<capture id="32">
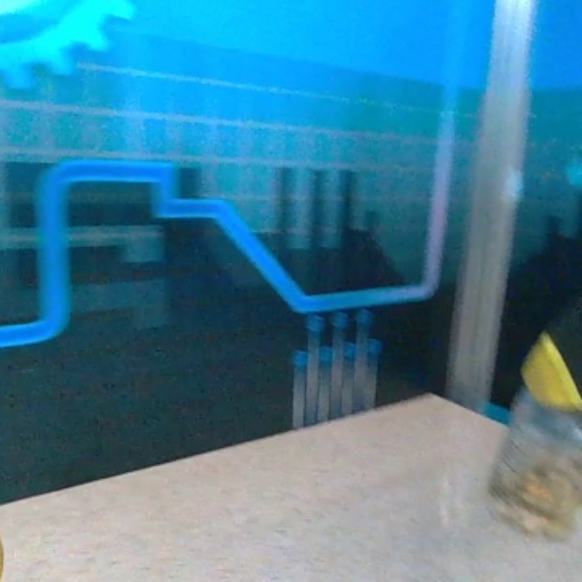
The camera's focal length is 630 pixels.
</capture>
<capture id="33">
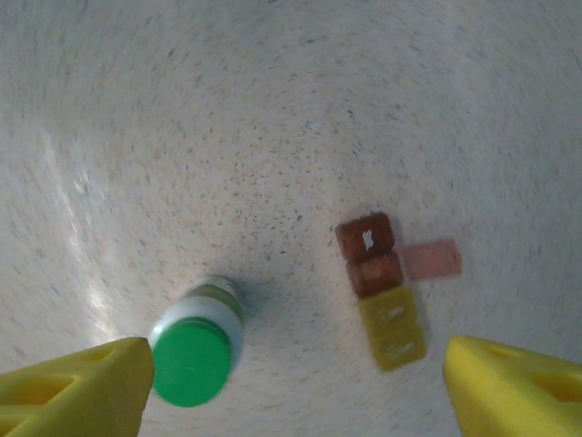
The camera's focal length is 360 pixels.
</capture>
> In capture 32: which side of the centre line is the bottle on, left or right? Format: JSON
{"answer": "right"}
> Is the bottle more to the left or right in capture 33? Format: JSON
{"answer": "left"}
